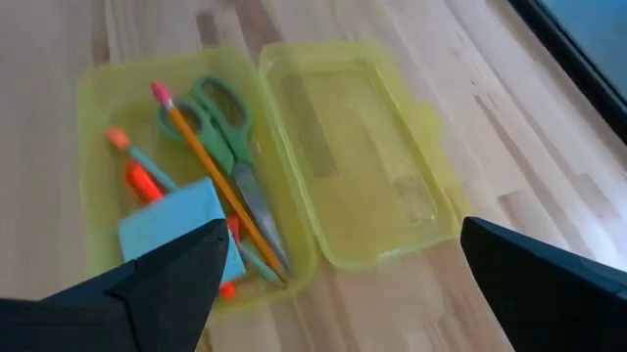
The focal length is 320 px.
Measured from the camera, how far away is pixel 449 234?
27.5cm

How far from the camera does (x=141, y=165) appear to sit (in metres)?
0.26

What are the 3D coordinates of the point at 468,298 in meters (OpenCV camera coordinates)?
(0.121, 0.099, 0.257)

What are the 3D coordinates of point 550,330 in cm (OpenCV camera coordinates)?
(5.2, 3.5, 7.1)

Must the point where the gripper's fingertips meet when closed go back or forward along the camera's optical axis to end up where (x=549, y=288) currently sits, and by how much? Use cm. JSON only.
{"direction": "back", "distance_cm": 3.8}

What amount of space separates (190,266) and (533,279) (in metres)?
0.08

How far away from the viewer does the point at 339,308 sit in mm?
239

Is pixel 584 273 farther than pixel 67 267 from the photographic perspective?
No

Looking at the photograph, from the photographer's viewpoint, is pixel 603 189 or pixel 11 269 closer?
pixel 11 269

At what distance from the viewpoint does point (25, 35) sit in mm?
305

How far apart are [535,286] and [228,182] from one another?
0.23 metres

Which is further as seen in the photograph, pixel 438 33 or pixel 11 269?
pixel 438 33

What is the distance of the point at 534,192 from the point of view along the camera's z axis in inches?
12.09

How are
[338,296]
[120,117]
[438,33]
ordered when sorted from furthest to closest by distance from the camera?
[438,33] → [120,117] → [338,296]

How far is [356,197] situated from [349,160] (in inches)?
1.40

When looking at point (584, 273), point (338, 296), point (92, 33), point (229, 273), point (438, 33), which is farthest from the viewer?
point (438, 33)

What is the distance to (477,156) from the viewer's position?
315 millimetres

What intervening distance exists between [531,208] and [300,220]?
221 mm

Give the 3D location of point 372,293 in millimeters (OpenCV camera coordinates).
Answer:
(41, 91, 247)

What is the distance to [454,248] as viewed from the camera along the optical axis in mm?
272

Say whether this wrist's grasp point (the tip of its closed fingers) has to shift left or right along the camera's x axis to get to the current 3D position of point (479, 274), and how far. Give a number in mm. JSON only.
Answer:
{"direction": "right", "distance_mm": 38}

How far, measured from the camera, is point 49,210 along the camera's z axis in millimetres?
237

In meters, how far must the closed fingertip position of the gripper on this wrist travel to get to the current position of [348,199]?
0.17

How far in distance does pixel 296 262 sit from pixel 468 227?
0.16 meters

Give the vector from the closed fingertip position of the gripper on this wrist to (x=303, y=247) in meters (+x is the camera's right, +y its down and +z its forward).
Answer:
(-0.024, 0.037, 0.140)

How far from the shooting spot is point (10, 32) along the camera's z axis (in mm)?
304

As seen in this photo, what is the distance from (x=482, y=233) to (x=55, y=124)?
1.085 feet
